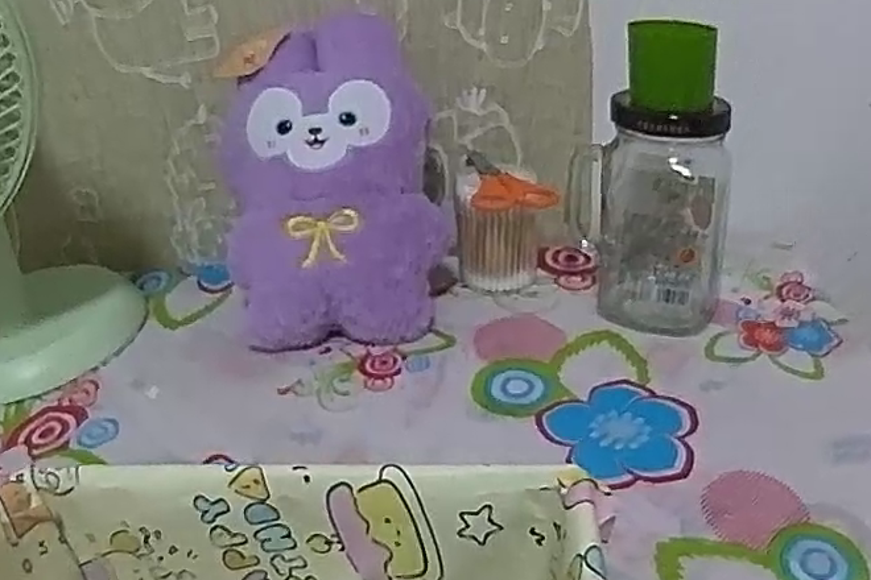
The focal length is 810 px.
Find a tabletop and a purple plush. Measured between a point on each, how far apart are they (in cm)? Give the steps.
Tabletop: at (812, 448), depth ≈ 38.1 cm
Purple plush: at (330, 185), depth ≈ 46.6 cm
Difference in the image plane ≈ 29.5 cm
Depth difference = 46.6 − 38.1 = 8.5 cm
Distance = √(difference in the image plane² + depth difference²) = √(29.5² + 8.5²) = 30.7 cm
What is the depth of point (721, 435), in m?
0.398
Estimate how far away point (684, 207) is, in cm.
43.5
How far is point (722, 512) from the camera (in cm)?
35.2
